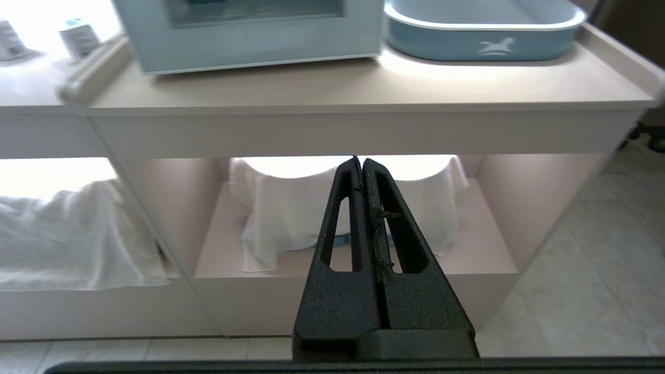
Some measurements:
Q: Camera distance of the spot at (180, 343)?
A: 1095 millimetres
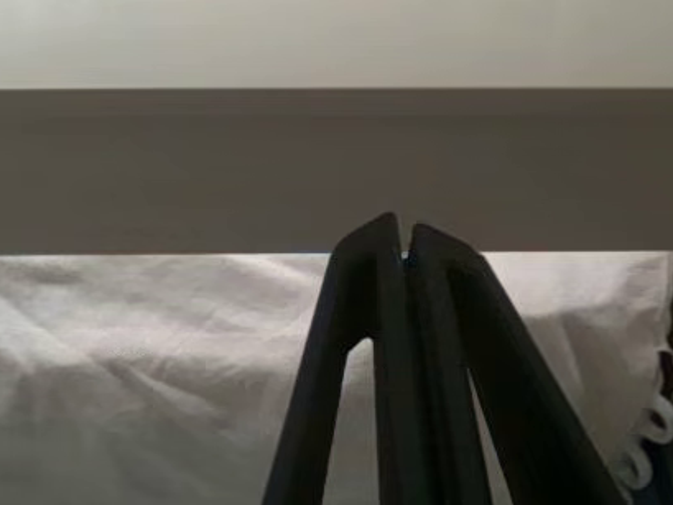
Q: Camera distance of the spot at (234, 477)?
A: 794 millimetres
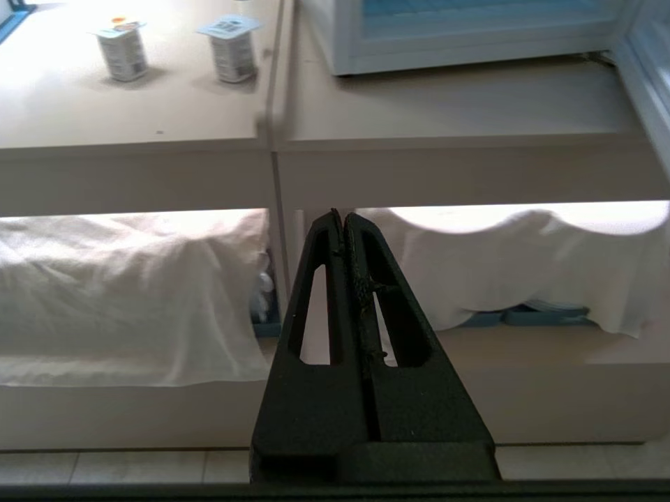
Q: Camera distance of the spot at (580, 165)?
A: 513 millimetres
